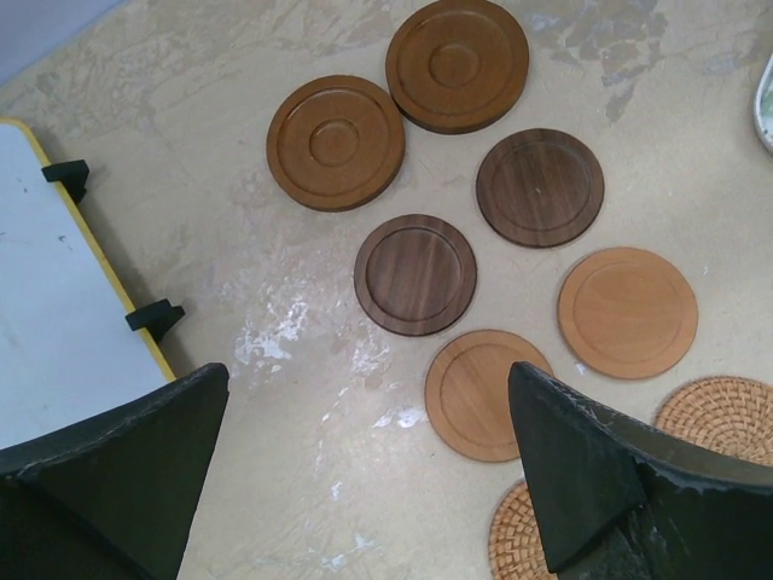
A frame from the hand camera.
Prompt: Looking at this frame, should the TCP go left to align with the woven rattan coaster @ [720, 413]? Write 1 for yes and 0 for no.
Response: 0

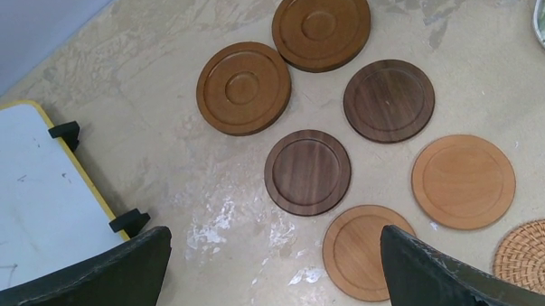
Prompt: Looking at this frame, should the TCP go left to align with the woven rattan coaster @ [537, 255]? Write 1 for yes and 0 for no.
Response: 0

